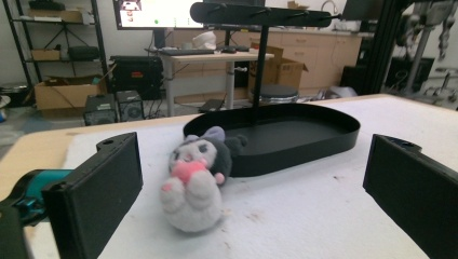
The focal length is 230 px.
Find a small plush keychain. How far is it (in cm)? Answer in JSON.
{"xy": [201, 159], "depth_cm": 21.2}
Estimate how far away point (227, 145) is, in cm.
26.0
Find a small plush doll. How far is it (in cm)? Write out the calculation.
Position in the image: (189, 190)
Edges: (178, 161), (201, 229)
Size in pixels = √((201 - 178)² + (229 - 161)²) = 72 px
Actual size ≈ 5.8 cm
Distance = focal length · actual size / size in pixels = 230 · 5.8 / 72 = 18.5 cm
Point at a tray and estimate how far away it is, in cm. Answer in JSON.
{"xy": [296, 133], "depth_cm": 40.2}
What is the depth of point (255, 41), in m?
2.531
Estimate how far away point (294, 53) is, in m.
2.978
